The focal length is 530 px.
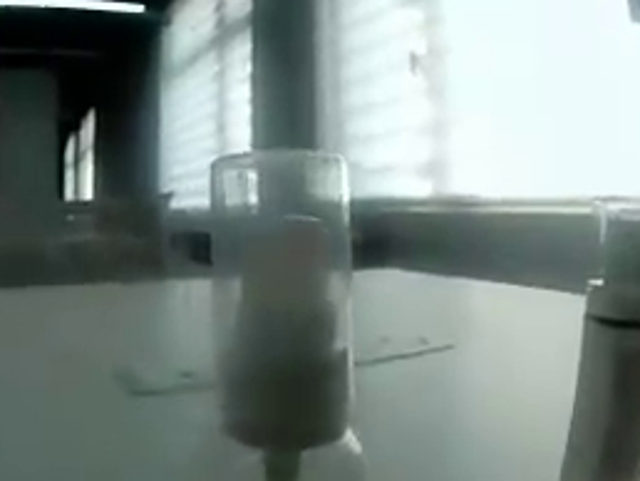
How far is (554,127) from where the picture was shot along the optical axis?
53.90 inches

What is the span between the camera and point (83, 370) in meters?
0.369

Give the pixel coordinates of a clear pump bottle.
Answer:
(281, 355)

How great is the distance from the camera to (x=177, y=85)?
155.95 inches

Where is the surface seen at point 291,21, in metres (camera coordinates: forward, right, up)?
(2.539, -0.122, 1.118)

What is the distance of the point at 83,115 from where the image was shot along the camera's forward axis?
4584 millimetres

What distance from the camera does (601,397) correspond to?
0.525ft

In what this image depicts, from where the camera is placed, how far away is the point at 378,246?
2011 mm

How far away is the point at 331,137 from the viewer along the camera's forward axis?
227.6 centimetres

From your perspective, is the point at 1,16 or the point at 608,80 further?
the point at 1,16

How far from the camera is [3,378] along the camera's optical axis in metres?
0.330

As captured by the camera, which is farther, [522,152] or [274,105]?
[274,105]

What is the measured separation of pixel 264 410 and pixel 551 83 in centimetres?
152.0

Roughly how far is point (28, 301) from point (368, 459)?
0.665 metres

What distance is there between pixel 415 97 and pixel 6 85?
388.4cm

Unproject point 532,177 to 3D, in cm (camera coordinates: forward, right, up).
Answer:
(143.8, 61.2, 18.8)

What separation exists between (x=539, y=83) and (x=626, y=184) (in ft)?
1.310

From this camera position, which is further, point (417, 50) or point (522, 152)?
point (417, 50)
